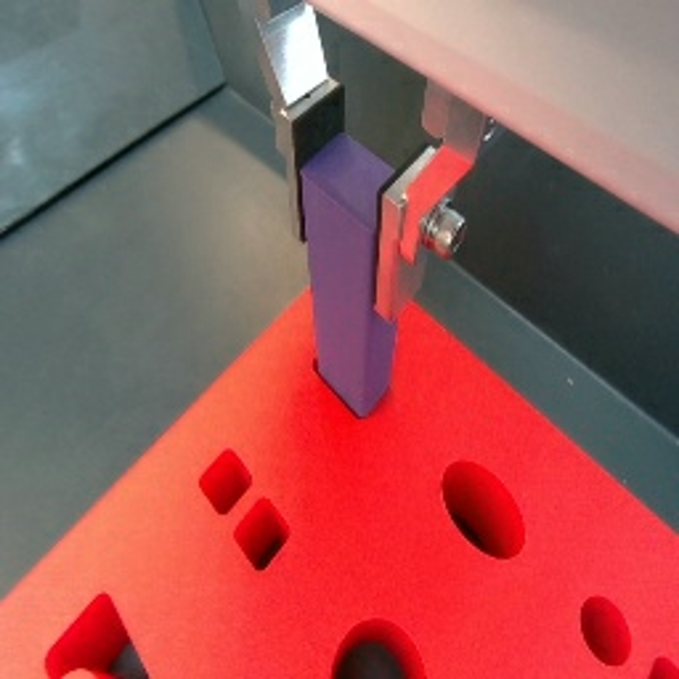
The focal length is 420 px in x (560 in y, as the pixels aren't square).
what depth is the spot at pixel <91, 537> at
No need to be exact. Say it as you would aloud.
Answer:
Seventeen centimetres.
what depth is the spot at pixel <57, 587> at
No need to be exact. Say it as you would aloud.
Answer:
Sixteen centimetres.
what depth is the spot at pixel <293, 356> at
No need to be exact. Say it as you would aloud.
Answer:
Twenty-one centimetres.
what depth is the spot at pixel <428, 505> at
No need to be exact. Say it as you would aloud.
Answer:
Eighteen centimetres.
what depth is the spot at pixel <579, 64> at
No need to be exact. Say it as you would aloud.
Answer:
Six centimetres.
what depth is the spot at pixel <301, 388> at
No need to be exact. Say it as you would aloud.
Answer:
Twenty centimetres.
